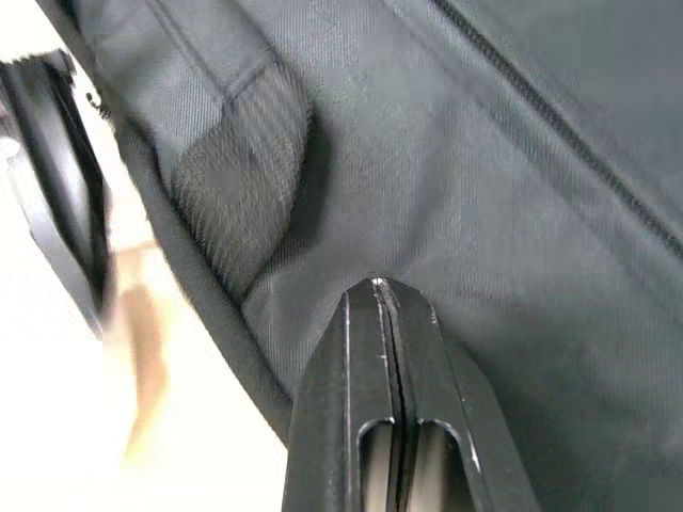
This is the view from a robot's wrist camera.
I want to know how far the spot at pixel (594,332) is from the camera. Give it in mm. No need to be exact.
84 millimeters
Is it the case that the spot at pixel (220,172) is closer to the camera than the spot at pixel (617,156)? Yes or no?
No
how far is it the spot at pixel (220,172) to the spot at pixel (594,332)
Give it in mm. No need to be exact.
92 millimeters
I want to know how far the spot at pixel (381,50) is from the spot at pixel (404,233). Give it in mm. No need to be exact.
43 millimeters
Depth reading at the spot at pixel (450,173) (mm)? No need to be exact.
96 millimeters
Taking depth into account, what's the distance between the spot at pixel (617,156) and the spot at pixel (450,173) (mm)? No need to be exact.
33 millimeters
